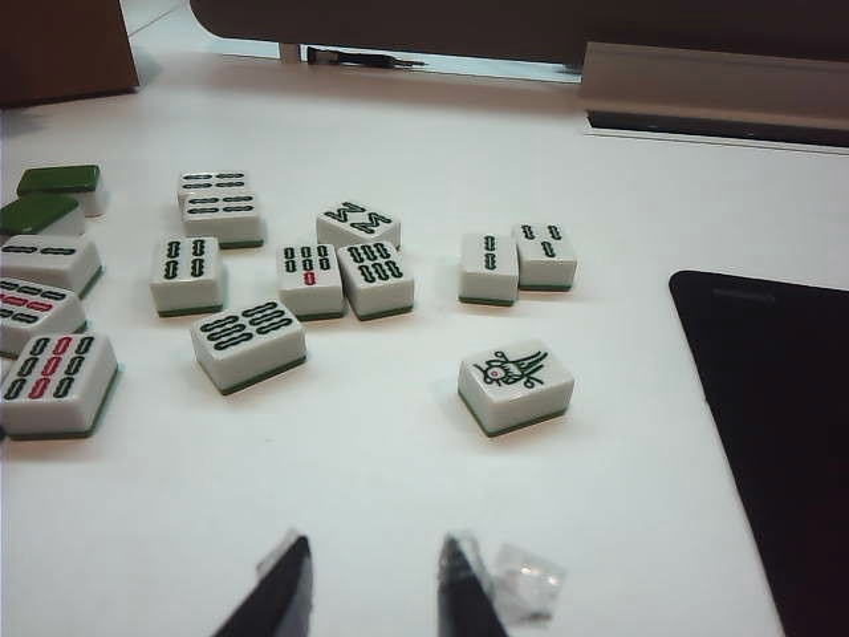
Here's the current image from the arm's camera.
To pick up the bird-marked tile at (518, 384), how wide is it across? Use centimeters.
About 4.9 centimeters across.
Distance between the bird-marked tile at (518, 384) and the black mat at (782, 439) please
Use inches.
Around 4.9 inches, point to point.
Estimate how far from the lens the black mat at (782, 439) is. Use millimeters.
Roughly 273 millimeters from the viewpoint.
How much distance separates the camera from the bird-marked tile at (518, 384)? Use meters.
It's about 0.264 meters away.
